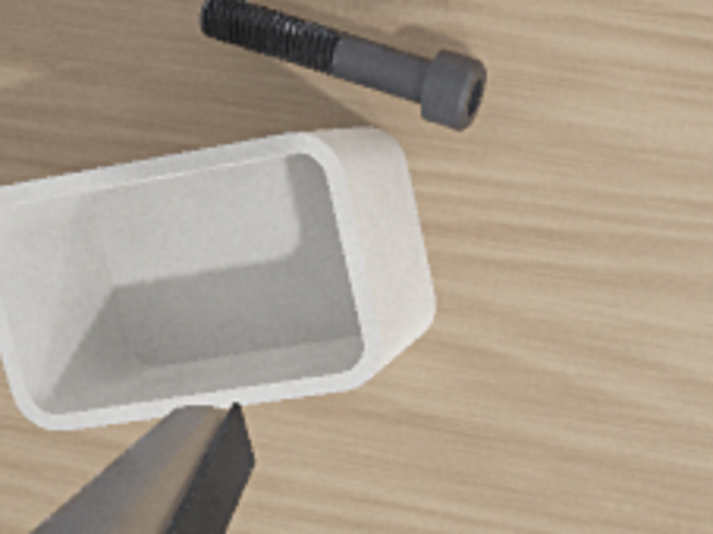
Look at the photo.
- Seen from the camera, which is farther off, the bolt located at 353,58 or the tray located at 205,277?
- The tray, by depth.
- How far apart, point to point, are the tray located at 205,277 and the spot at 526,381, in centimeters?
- They're about 9.2 cm apart.
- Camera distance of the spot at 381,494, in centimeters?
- It's about 25.9 cm away.
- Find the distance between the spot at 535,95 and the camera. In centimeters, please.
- Depth: 22.1 cm.
